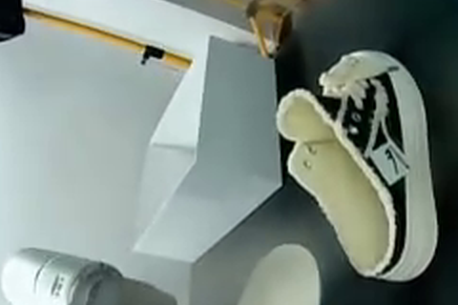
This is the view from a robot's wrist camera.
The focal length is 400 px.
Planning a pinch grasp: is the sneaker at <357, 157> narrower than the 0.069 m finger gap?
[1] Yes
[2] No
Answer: [2] No
